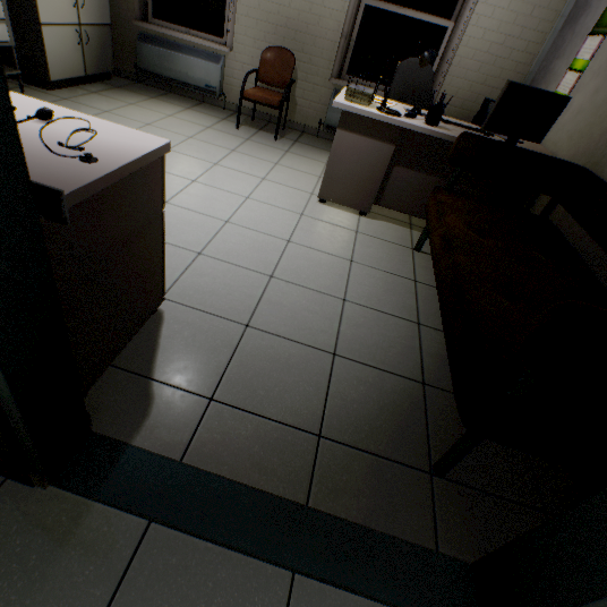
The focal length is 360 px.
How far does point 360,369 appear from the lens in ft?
6.38

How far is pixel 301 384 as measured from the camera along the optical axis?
1777mm

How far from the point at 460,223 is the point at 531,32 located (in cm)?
335

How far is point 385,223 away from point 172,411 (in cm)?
261

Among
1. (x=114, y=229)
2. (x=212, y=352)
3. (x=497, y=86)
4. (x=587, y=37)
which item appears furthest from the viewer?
(x=497, y=86)

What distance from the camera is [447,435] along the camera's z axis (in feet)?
5.79

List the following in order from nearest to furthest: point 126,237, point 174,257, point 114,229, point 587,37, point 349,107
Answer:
point 114,229 < point 126,237 < point 174,257 < point 349,107 < point 587,37

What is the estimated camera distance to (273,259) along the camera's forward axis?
252cm

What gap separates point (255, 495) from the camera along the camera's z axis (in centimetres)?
132

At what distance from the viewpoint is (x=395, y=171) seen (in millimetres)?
3132

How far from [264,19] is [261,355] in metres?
4.55

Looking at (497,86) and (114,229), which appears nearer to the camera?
(114,229)

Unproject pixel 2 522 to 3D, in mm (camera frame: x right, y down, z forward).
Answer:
(-929, 676, 1101)

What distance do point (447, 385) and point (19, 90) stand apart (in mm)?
5133

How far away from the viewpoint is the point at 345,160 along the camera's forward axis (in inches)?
123

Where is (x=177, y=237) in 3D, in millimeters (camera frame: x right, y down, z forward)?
(-870, -456, 2451)

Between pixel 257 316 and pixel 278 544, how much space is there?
112 centimetres

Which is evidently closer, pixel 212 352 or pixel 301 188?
pixel 212 352

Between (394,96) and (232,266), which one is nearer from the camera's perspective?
(232,266)

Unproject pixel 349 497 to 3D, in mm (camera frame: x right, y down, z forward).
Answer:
(175, 751, 1428)

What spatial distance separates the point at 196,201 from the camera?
114 inches

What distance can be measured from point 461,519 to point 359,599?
54cm

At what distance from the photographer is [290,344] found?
1956 millimetres
